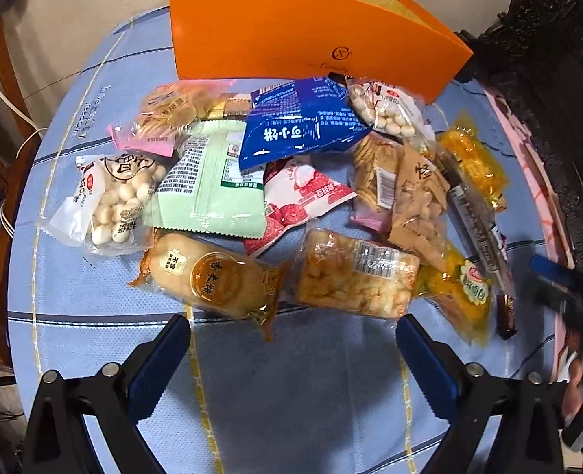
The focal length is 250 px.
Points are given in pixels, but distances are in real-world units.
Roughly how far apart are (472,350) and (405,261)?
5.69 inches

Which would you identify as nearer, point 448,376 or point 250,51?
point 448,376

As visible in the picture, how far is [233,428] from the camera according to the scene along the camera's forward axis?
132 millimetres

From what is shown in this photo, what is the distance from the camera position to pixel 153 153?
159 millimetres

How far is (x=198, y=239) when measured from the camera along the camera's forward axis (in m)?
0.149

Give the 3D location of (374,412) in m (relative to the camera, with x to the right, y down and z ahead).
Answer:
(0.064, 0.135, 0.151)

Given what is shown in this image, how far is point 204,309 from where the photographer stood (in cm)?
15.1

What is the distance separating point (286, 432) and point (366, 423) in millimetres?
63

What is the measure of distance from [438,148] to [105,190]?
0.278 metres

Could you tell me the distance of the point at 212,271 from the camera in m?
0.142

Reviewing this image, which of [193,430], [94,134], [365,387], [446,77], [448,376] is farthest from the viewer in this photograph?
[446,77]

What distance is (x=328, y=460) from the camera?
0.433ft

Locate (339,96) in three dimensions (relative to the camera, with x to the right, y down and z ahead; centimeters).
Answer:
(3.5, -10.4, 16.2)

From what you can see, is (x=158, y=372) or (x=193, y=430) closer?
(x=158, y=372)

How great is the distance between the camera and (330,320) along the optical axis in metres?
0.169

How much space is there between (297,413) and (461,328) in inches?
6.16

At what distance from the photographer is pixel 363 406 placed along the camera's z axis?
0.151 metres

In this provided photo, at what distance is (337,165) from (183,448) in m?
0.262

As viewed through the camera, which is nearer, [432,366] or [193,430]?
[432,366]

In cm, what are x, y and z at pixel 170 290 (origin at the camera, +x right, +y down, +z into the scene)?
(-7.4, 3.2, 13.8)

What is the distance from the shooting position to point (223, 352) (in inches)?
5.88

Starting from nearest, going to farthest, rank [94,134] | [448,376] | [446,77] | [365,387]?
[448,376] < [365,387] < [94,134] < [446,77]

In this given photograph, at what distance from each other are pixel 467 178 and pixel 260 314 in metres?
0.216
